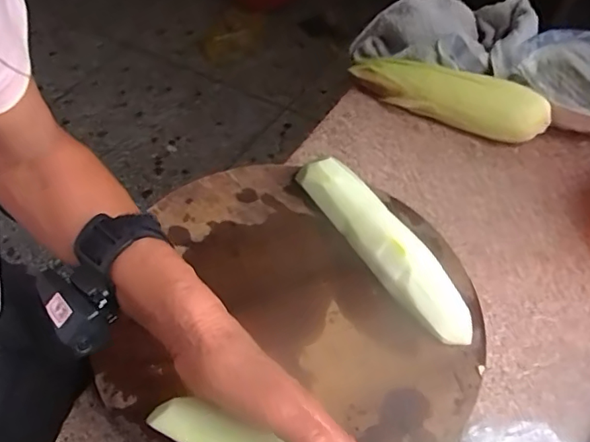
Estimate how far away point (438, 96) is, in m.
0.628
